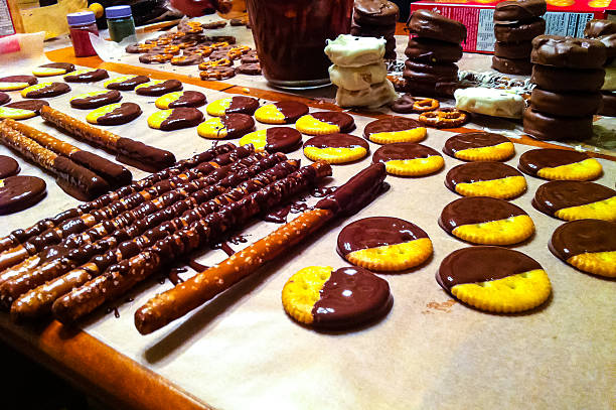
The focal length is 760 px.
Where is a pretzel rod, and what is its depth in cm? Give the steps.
Position in the image: (134, 247)
Opposite edges: (11, 313), (293, 160)
Apparent span = √((293 − 11)² + (313 − 160)²) = 321 px
True span ≈ 15.9 cm
Distance = focal length × true span ÷ apparent span = 760 × 15.9 ÷ 321 = 37.6 cm
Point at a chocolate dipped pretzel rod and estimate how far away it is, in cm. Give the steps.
Position in the image: (133, 232)
Opposite edges: (4, 304), (284, 157)
Apparent span = √((284 − 4)² + (304 − 157)²) = 316 px
True span ≈ 16.7 cm
Distance = focal length × true span ÷ apparent span = 760 × 16.7 ÷ 316 = 40.2 cm
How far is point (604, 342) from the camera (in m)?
0.340
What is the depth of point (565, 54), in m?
0.484
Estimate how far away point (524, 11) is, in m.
0.614
